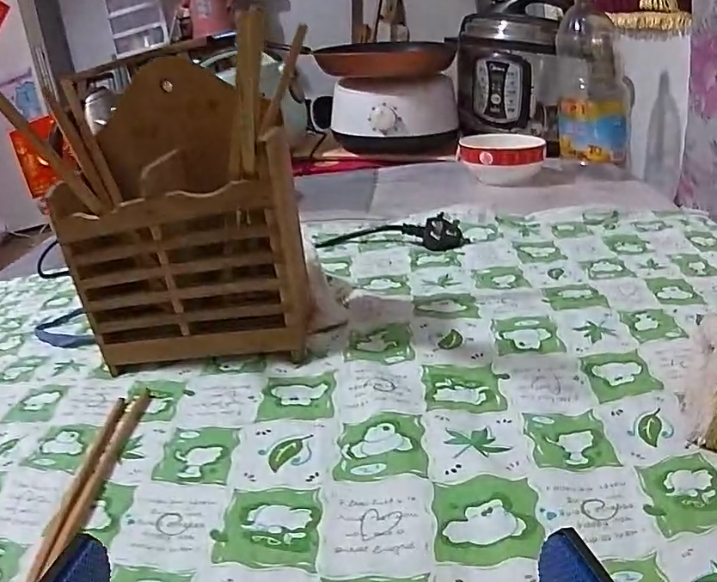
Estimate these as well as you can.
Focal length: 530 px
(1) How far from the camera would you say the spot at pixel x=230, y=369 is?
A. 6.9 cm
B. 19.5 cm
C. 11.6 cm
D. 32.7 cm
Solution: D
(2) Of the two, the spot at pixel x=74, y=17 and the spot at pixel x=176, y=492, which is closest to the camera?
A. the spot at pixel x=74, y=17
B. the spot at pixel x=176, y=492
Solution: B
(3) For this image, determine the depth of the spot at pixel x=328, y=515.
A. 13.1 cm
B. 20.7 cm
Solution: B
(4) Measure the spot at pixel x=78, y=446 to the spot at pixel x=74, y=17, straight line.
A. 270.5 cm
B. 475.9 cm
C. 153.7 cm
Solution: A
